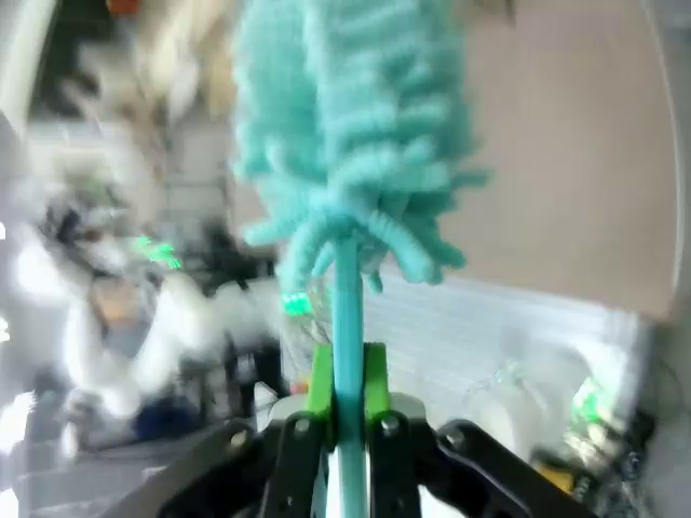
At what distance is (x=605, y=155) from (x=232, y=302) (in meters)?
0.917

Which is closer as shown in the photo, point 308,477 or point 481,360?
point 308,477

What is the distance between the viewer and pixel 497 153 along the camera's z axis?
19.72 inches

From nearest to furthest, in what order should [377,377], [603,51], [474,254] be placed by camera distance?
[377,377] → [603,51] → [474,254]

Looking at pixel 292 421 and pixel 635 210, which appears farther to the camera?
pixel 635 210

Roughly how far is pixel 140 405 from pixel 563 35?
1263mm

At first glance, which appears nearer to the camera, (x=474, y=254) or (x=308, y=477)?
(x=308, y=477)

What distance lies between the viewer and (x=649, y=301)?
1.181ft

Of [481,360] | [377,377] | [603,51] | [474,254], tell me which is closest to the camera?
[377,377]

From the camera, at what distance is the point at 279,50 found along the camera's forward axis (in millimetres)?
103

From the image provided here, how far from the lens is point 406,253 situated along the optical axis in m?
0.110

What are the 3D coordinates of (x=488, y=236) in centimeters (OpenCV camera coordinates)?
(20.5, -4.4, 53.1)

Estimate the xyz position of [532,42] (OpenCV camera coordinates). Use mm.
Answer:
(254, -305, 424)

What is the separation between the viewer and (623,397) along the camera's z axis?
488mm

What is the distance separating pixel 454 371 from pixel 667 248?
1.662 feet

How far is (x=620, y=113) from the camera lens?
0.355 meters

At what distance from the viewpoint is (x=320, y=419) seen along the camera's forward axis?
103 millimetres

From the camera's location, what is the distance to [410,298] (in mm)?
832

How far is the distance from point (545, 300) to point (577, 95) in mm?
338

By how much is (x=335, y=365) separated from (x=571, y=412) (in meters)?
0.538

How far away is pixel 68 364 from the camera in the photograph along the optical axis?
0.869 metres

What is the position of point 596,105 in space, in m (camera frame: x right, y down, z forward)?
(0.306, -0.198, 0.377)

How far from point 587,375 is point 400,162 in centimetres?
59.2
